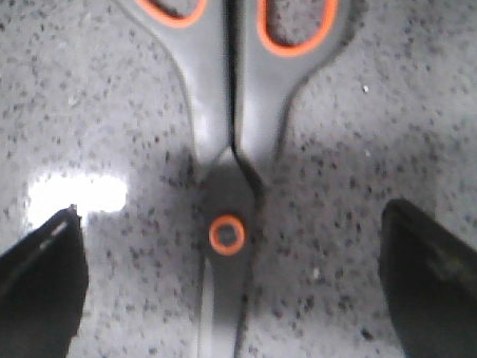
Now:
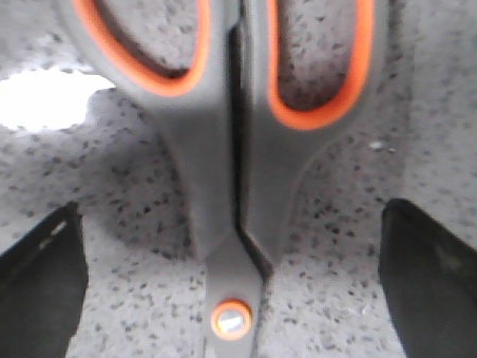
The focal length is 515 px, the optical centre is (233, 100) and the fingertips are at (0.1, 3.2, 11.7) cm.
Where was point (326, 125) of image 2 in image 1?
[306, 51]
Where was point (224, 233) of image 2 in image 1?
[221, 149]
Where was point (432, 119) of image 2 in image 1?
[397, 62]
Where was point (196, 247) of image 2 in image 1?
[198, 161]
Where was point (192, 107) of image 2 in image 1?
[196, 36]
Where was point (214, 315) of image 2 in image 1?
[212, 230]
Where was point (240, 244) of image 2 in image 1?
[235, 162]
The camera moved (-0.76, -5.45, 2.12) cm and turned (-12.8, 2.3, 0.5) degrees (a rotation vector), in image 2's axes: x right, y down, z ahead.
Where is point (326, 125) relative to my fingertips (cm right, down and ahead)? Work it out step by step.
In image 1: (306, 51)
Lens distortion: small
With the camera's turn undone = (306, 51) rotated by (12.8, -2.3, -0.5) degrees = (287, -70)
Disparity in y = -70 - 125 = -195 px
Pixels from centre = -70 - 100 = -170 px
Depth = (focal length * move down - pixels from centre * move ahead) / disparity = (515 * (-5.45) - (-170) * 2.12) / (-195) = (-2806.75 - (-360.4)) / (-195) = -2446.35 / (-195) = 12.5 cm
Right of the camera = (x - centre x) * depth / focal length = (326 - 233) * 12.5 / 515 = 2.3 cm
Down from the camera = (y - centre y) * depth / focal length = (125 - 100) * 12.5 / 515 = 0.6 cm
From the fingertips = (right, down, depth) - fingertips = (2.3, 0.6, 12.5) - (0.1, 3.2, 11.7) = (2.2, -2.6, 0.8) cm
Between the fingers? no
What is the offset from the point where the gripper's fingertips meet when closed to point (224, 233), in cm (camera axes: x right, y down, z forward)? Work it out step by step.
In image 1: (221, 149)
Lens distortion: small
With the camera's turn undone = (221, 149) rotated by (12.8, -2.3, -0.5) degrees = (200, 34)
Disparity in y = 34 - 233 = -199 px
Pixels from centre = 34 - 100 = -66 px
Depth = (focal length * move down - pixels from centre * move ahead) / disparity = (515 * (-5.45) - (-66) * 2.12) / (-199) = (-2806.75 - (-139.92)) / (-199) = -2666.83 / (-199) = 13.4 cm
Right of the camera = (x - centre x) * depth / focal length = (224 - 233) * 13.4 / 515 = -0.2 cm
Down from the camera = (y - centre y) * depth / focal length = (233 - 100) * 13.4 / 515 = 3.5 cm
From the fingertips = (right, down, depth) - fingertips = (-0.2, 3.5, 13.4) - (0.1, 3.2, 11.7) = (-0.3, 0.3, 1.7) cm
Between the fingers? maybe
